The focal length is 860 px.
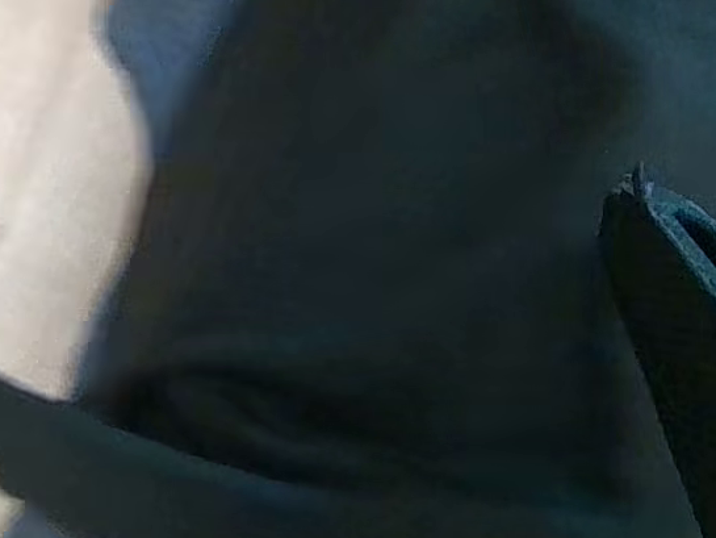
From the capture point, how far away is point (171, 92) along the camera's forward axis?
29.6cm

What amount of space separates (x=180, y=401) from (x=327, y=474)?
3.7cm

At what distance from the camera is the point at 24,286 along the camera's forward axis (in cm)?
65.4

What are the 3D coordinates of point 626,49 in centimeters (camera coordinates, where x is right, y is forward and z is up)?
(4.5, 15.2, 3.8)

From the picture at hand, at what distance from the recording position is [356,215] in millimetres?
161

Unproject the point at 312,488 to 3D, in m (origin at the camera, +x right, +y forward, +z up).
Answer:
(-0.008, 0.144, -0.036)

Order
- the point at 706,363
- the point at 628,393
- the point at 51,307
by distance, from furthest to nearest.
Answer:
the point at 51,307
the point at 628,393
the point at 706,363

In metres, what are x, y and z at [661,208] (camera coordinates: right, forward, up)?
(0.037, 0.112, 0.008)

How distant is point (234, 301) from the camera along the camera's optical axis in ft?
0.561

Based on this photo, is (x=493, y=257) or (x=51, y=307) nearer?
(x=493, y=257)

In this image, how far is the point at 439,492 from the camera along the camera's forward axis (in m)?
0.138

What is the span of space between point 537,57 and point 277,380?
74mm

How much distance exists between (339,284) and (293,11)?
78mm

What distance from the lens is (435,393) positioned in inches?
5.67

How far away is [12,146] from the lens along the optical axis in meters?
0.666

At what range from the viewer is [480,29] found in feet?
0.534

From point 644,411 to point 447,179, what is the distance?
0.049 meters

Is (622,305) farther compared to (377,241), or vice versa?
(377,241)

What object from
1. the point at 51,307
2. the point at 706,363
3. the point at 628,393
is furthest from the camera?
the point at 51,307

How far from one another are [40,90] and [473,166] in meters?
0.615

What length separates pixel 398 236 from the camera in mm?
156

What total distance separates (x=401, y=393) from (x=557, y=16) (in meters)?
0.072

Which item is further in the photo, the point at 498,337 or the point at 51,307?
the point at 51,307
